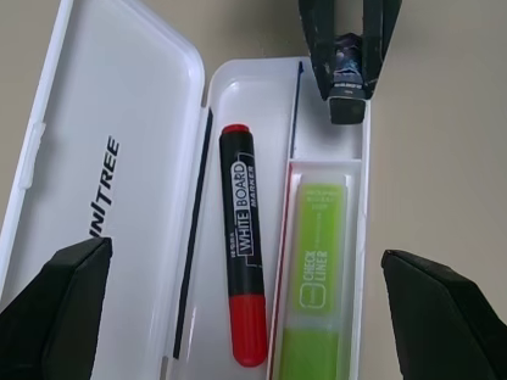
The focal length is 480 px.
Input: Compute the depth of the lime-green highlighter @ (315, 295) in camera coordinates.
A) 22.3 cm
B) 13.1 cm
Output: A)
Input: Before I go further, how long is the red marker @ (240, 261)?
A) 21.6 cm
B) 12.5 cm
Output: B)
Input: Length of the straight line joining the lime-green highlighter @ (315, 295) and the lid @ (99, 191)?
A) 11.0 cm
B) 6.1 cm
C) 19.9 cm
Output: A)
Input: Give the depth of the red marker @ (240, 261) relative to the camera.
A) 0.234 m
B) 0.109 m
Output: A)
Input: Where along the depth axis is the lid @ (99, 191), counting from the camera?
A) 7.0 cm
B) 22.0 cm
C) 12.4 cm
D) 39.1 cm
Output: B)
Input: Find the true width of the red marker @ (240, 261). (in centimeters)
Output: 1.7 cm.
